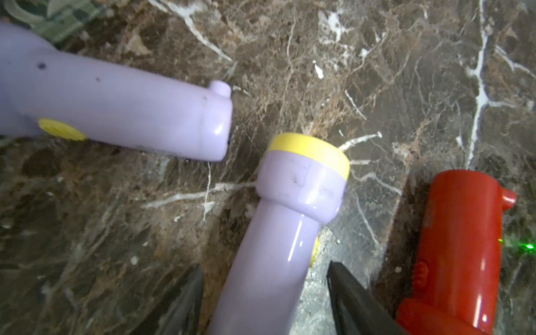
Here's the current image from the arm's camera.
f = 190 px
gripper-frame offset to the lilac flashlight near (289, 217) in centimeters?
right 1.1, then up 3.1, then forward 0.4

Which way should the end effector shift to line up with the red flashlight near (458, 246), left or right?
right

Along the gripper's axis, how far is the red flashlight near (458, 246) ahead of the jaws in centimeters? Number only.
1.7

